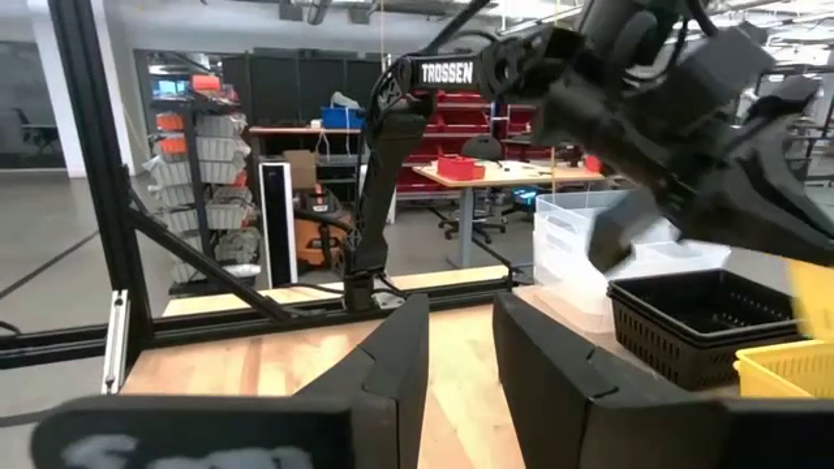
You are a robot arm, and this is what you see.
how far do the fingers have to go forward to get to the black basket located at (696,314)
Tell me briefly.
29.1 centimetres in the pointing direction.
Determine the vertical component, in the gripper camera image, of the yellow basket located at (800,365)'s offset from the gripper's pointing line. Tell me briefly.
Go 13.5 centimetres down.
how much further forward from the fingertips to the yellow basket located at (800,365)
Tell me briefly.
That'd be 15.2 centimetres.
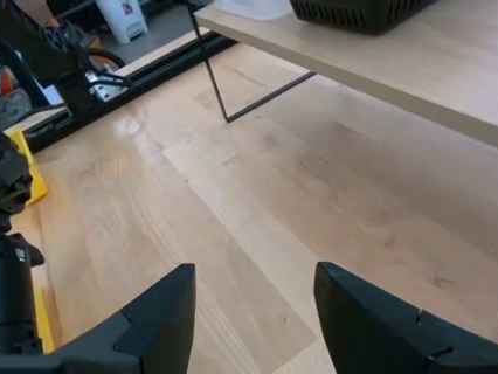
how far do the fingers have to go forward to get to the black basket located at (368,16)
Tell me briefly.
18.3 centimetres in the pointing direction.
Determine the vertical component, in the gripper camera image, of the black basket's offset from the gripper's pointing line. Tell me briefly.
Go 9.0 centimetres up.
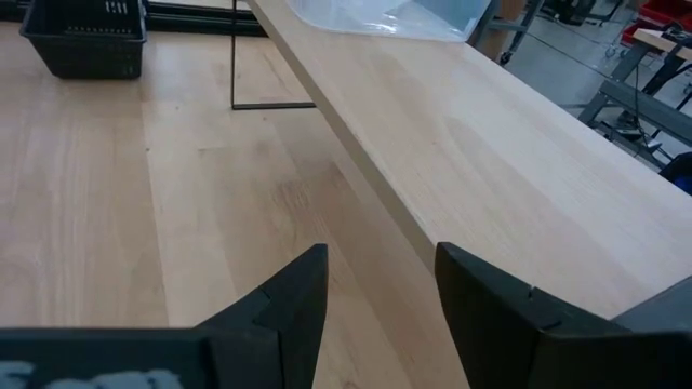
how far do the fingers have to go forward to get to the black basket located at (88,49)
Tell me briefly.
30.8 centimetres in the pointing direction.
Determine the vertical component, in the gripper camera image, of the black basket's offset from the gripper's pointing line. Tell me briefly.
Go 7.4 centimetres up.
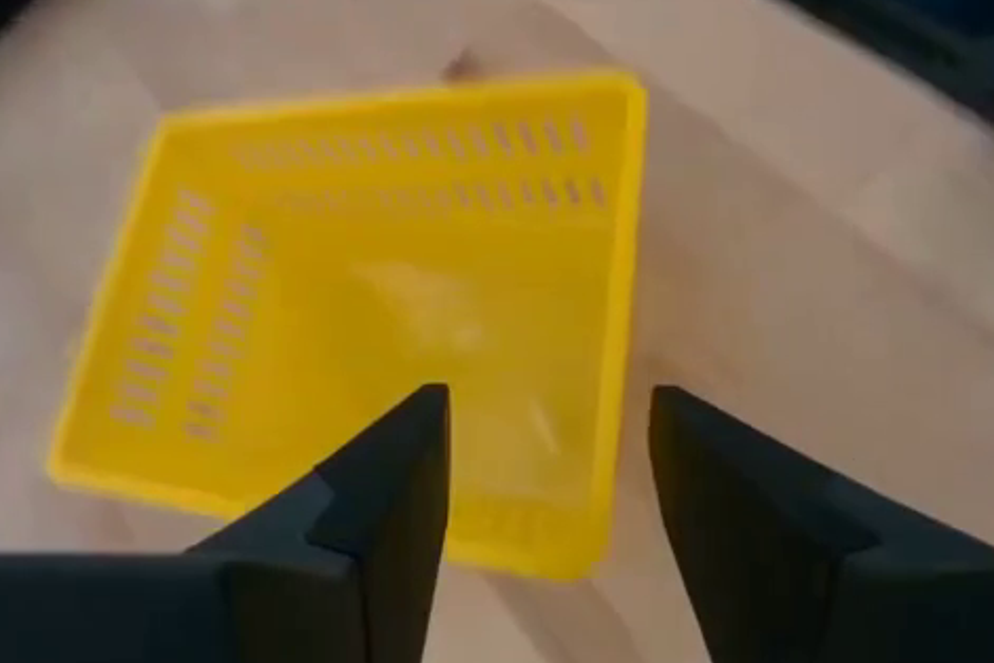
how far do the fingers have to go forward to get to the yellow basket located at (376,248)
Tell me briefly.
13.3 centimetres in the pointing direction.
